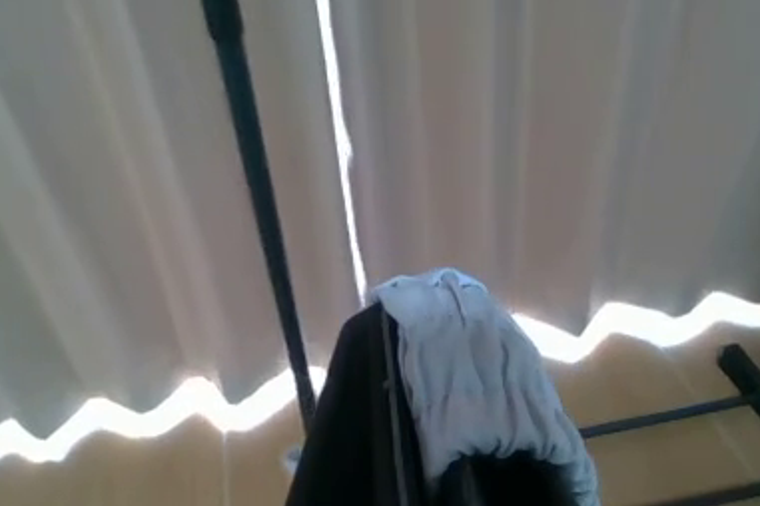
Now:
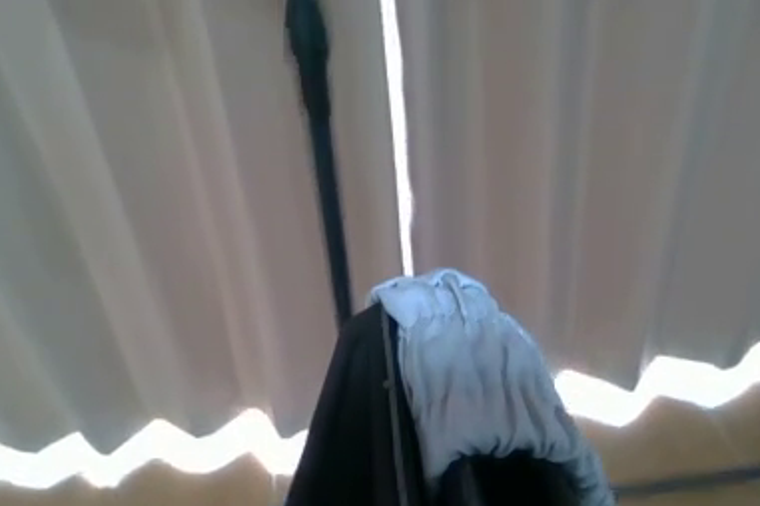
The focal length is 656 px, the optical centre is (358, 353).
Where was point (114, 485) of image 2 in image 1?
[55, 459]
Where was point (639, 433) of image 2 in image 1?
[592, 371]
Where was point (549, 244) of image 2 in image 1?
[497, 184]
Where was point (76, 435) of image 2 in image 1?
[10, 422]
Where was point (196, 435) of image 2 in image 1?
[139, 411]
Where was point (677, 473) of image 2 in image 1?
[632, 413]
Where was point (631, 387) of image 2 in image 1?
[580, 331]
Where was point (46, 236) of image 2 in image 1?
out of view
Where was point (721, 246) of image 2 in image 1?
[671, 180]
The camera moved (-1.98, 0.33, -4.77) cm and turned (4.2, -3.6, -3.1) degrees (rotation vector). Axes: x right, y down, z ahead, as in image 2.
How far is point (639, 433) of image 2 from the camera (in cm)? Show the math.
Same point in image 1: (592, 371)
Lens distortion: small
Corrected for the turn = (592, 371) rotated by (-4.2, 3.6, 3.1) degrees = (638, 435)
Parallax in y = 435 - 433 = 2 px, too small to triangulate
Depth: about 120.6 cm
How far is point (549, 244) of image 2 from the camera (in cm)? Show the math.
Same point in image 1: (497, 184)
Lens distortion: small
Corrected for the turn = (497, 184) rotated by (-4.2, 3.6, 3.1) degrees = (546, 241)
Parallax in x = 546 - 549 = -3 px, too small to triangulate
Depth: about 103.1 cm
